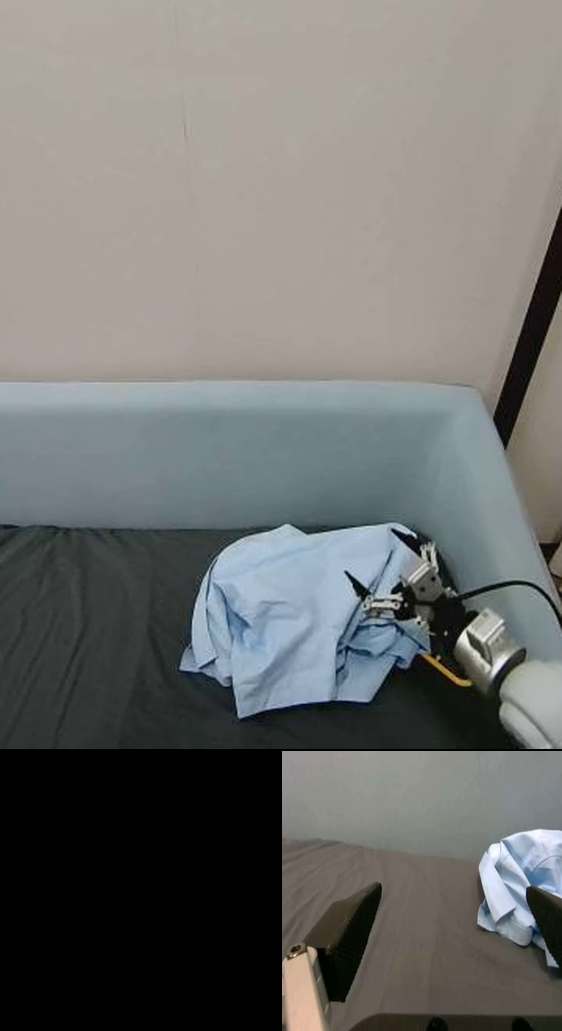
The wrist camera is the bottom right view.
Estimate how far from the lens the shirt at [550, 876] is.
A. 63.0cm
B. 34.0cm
B.
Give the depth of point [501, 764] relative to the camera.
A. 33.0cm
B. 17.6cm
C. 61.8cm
C.
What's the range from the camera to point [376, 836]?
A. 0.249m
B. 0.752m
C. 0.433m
B.
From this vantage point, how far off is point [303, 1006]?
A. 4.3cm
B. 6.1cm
B.
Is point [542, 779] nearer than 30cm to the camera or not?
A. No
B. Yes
A.
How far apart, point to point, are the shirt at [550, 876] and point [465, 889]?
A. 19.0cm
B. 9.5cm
A.
